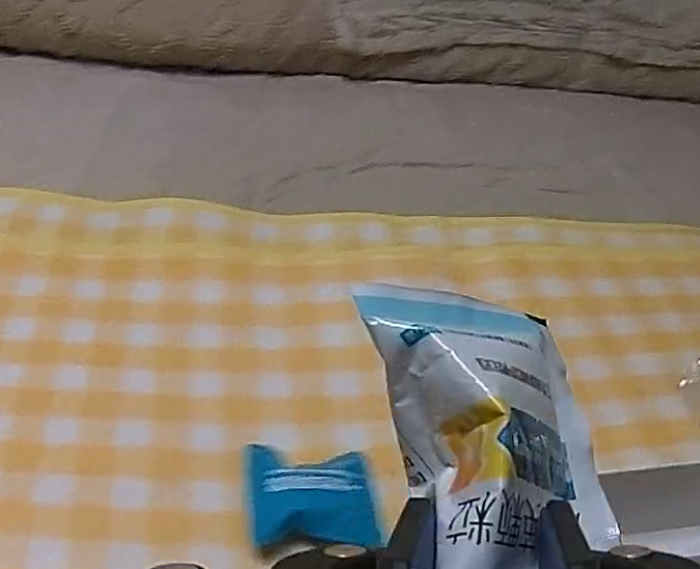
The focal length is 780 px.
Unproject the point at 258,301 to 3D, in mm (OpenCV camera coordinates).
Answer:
(-59, 11, 495)

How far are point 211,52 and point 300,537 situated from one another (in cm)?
55.5

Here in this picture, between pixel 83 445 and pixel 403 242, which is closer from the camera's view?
pixel 83 445

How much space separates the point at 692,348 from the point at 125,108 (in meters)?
0.528

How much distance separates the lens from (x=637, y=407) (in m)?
0.443

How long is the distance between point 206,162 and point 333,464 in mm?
328

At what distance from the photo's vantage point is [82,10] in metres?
0.735

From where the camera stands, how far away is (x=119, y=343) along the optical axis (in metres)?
0.449

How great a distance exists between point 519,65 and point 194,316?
52.0 centimetres

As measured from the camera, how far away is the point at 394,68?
804mm

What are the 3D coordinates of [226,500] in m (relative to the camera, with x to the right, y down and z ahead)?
(-0.063, 0.105, 0.372)

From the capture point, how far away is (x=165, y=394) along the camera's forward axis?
422mm

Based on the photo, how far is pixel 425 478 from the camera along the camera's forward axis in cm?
15.1

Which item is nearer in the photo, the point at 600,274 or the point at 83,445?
the point at 83,445

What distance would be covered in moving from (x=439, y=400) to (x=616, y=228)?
49.0cm

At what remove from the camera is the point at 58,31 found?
2.419ft

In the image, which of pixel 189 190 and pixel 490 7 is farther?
pixel 490 7

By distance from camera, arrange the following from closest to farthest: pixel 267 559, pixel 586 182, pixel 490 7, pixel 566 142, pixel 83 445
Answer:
pixel 267 559, pixel 83 445, pixel 586 182, pixel 566 142, pixel 490 7

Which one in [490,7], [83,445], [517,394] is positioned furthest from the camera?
[490,7]

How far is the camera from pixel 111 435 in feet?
1.287

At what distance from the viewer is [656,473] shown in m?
0.343

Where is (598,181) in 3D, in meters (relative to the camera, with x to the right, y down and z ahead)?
(0.222, -0.096, 0.672)

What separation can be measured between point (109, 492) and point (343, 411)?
139mm
